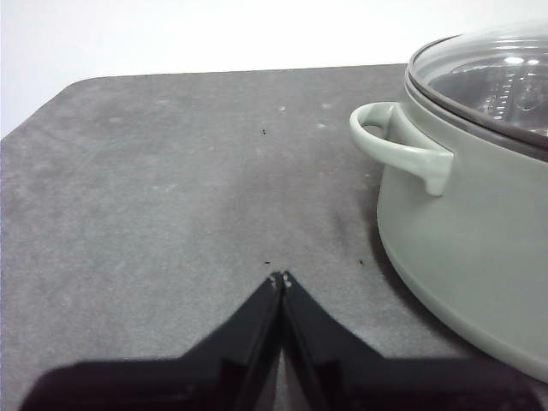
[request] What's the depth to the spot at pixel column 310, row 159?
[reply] The spot at pixel column 310, row 159 is at a depth of 17.2 inches.
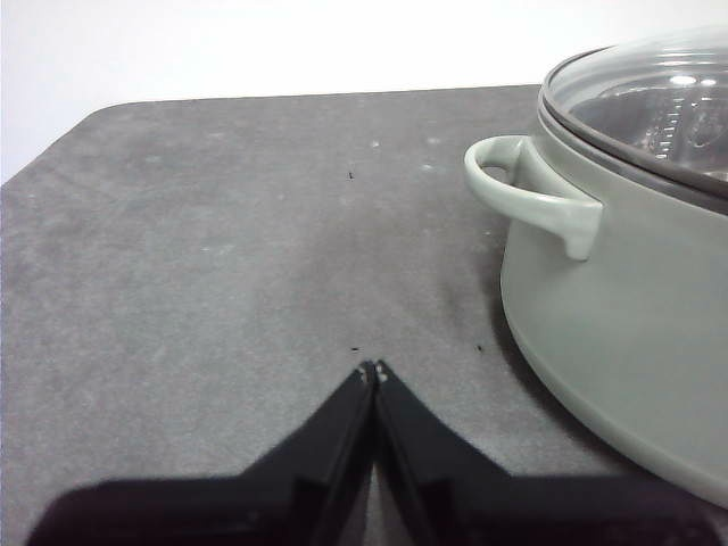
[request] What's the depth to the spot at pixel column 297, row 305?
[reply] The spot at pixel column 297, row 305 is at a depth of 13.3 inches.
